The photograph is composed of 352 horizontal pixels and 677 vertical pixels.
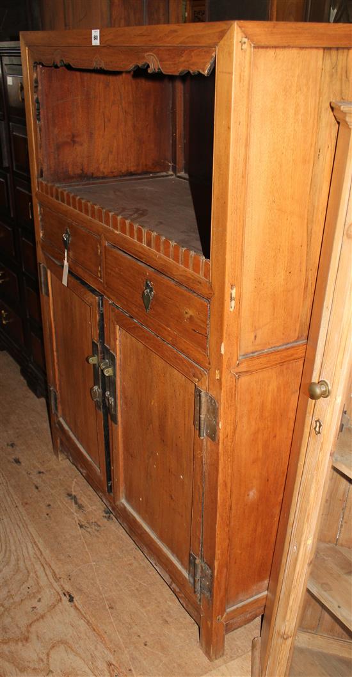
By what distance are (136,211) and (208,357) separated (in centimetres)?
59

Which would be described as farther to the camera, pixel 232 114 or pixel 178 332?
pixel 178 332

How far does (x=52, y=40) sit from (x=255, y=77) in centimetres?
94

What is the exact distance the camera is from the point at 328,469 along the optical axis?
50.4 inches

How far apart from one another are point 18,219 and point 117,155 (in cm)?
83

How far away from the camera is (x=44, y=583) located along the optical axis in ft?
6.54

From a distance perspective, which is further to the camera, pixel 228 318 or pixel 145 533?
pixel 145 533

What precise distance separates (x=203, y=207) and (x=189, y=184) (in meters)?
0.36

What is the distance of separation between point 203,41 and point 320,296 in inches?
22.3

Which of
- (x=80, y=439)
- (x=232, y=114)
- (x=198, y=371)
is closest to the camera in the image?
(x=232, y=114)

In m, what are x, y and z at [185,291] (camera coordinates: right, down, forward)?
(0.02, -0.11, 1.41)

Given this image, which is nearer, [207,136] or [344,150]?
[344,150]

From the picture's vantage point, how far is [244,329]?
4.34 ft

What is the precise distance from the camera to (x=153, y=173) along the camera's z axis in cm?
225

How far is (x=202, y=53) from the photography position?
1171 mm

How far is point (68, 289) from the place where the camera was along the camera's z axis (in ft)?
6.96

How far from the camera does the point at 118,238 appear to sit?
1667 millimetres

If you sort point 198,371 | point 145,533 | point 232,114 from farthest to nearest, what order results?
point 145,533, point 198,371, point 232,114

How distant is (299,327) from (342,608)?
2.04ft

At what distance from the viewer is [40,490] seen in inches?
95.6

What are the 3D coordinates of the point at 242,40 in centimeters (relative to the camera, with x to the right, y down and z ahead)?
(12, -53, 107)

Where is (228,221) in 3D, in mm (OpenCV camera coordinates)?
(103, -232, 1188)

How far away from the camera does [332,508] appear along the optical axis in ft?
4.43
